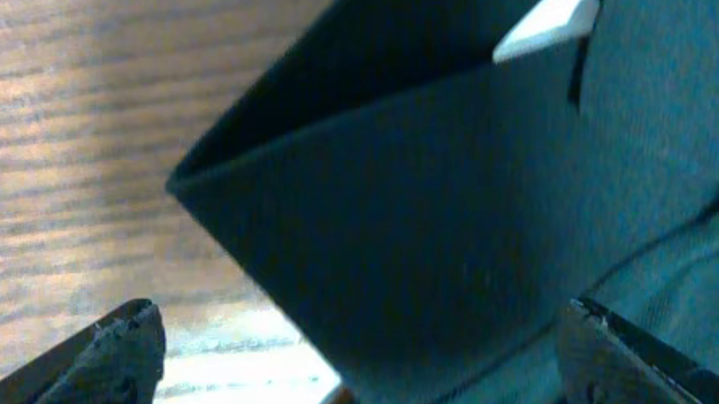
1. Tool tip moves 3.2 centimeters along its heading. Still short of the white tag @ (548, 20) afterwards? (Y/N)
Y
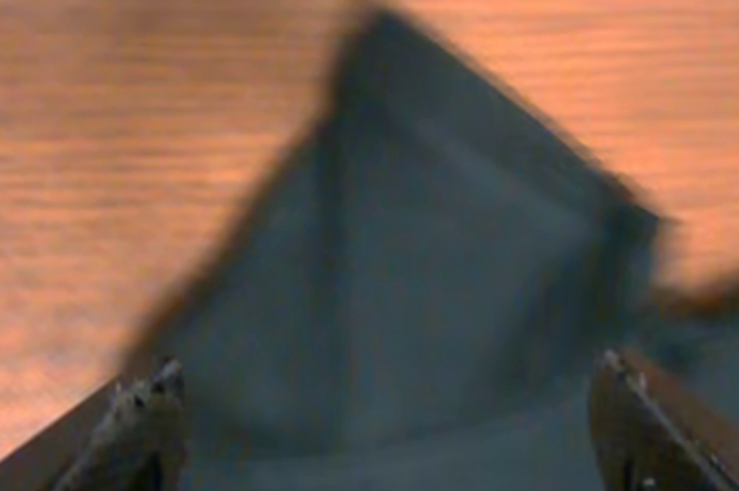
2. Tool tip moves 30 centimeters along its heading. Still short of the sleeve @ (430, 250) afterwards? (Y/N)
N
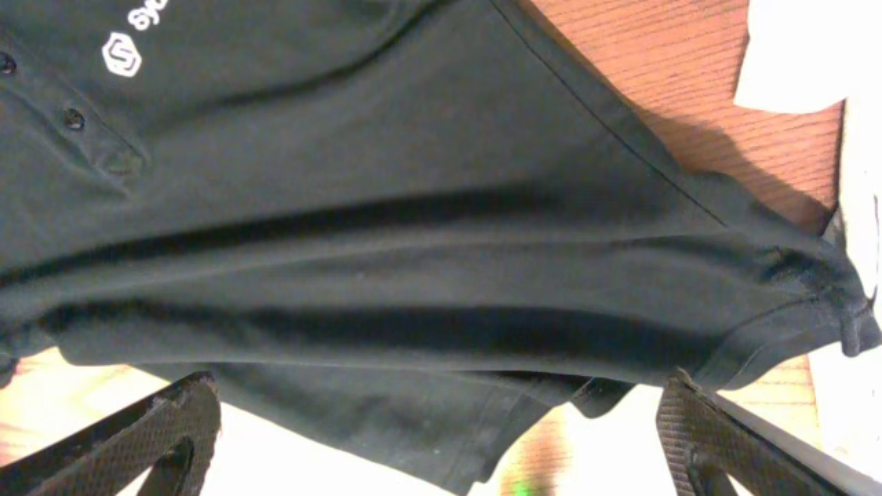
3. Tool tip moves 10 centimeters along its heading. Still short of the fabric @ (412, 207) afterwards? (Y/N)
Y
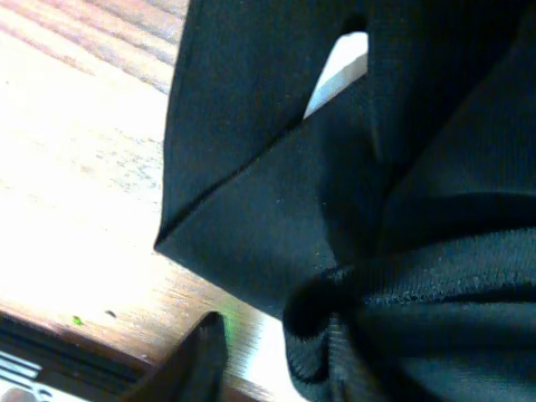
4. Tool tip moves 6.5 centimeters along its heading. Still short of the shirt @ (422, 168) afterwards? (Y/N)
N
